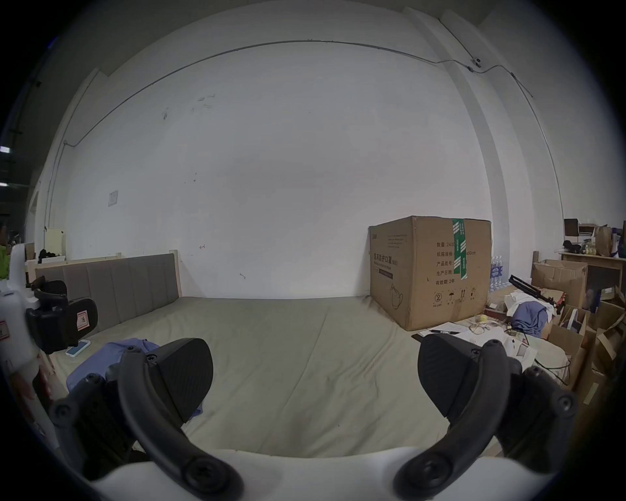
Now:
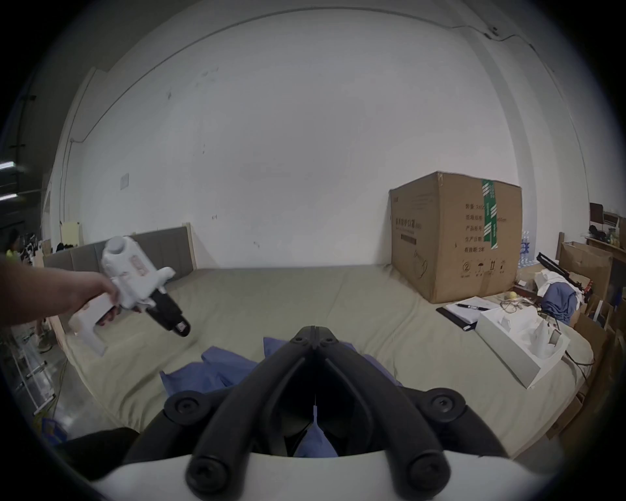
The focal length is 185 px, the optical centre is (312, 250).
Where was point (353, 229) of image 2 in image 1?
[334, 263]
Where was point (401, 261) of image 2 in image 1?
[379, 293]
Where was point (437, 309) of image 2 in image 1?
[412, 336]
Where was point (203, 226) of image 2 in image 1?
[190, 255]
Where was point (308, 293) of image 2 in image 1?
[295, 325]
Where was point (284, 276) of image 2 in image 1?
[270, 307]
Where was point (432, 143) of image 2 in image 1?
[409, 181]
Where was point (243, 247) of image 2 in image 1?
[229, 278]
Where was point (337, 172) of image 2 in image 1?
[321, 210]
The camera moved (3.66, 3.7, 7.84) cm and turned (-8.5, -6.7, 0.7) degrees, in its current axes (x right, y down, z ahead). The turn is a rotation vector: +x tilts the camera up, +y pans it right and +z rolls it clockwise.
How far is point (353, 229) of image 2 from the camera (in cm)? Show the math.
In image 1: (334, 263)
Lens distortion: small
Corrected for the turn = (334, 263) rotated by (8.5, 6.7, -0.7) degrees = (356, 235)
Parallax in y = 235 − 229 = 6 px, too small to triangulate
Depth ≈ 118.1 cm
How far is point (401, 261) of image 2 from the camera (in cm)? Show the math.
In image 1: (379, 293)
Lens distortion: too large to triangulate
Depth ≈ 97.5 cm
